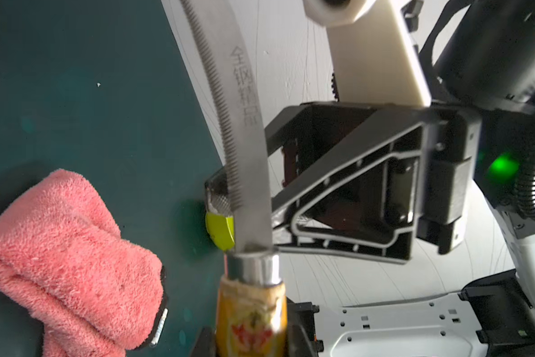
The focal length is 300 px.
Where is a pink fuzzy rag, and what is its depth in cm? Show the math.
Pixel: (52, 254)
Opposite edges: (1, 215), (124, 350)
Span in the image = sqrt((124 - 1)^2 + (350 - 215)^2) = 183 px
True span ≈ 12.3 cm
Depth = focal length * true span / span in the image = 300 * 12.3 / 183 = 20.2 cm
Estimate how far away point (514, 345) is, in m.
0.309
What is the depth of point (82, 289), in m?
0.201
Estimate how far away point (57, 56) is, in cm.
29.9
